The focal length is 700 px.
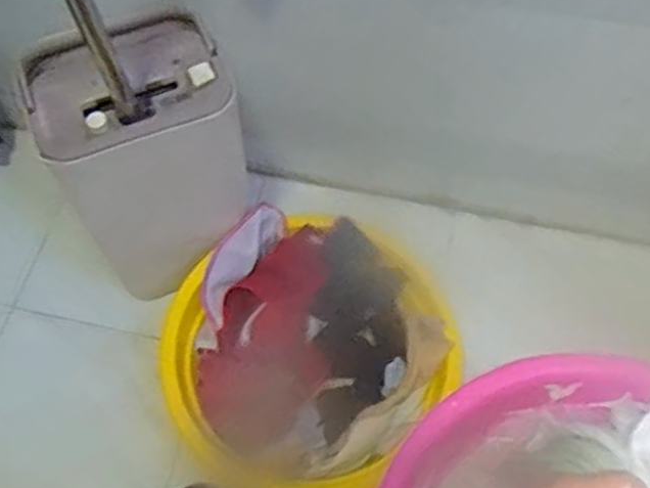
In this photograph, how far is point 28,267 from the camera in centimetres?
98.6

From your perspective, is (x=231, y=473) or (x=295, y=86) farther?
(x=295, y=86)

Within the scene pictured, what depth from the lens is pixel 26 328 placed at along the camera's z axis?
967 mm

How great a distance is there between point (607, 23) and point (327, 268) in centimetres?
46.3

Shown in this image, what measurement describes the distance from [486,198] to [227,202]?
39.3 cm

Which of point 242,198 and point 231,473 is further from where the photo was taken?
point 242,198

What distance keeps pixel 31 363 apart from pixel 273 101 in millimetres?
485

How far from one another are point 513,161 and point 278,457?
0.537 m

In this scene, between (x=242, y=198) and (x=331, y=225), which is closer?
(x=331, y=225)

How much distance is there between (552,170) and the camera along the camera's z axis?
3.353 feet

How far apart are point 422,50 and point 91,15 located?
44.0 cm

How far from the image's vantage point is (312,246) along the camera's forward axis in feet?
3.006

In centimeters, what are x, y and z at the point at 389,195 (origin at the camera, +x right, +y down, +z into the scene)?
(10.0, -7.5, 108.3)

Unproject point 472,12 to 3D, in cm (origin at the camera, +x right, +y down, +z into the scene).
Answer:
(18.2, -28.5, 86.0)

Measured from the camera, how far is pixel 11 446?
894mm

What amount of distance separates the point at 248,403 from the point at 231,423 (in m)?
0.030

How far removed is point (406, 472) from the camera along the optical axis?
1.760 ft

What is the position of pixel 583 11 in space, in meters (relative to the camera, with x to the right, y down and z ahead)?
(0.316, -0.284, 0.859)

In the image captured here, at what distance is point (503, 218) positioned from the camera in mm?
1080

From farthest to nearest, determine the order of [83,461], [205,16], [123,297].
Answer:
1. [123,297]
2. [83,461]
3. [205,16]

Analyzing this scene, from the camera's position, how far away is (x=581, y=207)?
105.1 cm

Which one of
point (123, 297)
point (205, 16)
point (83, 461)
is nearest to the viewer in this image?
point (205, 16)

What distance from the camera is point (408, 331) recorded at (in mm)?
848
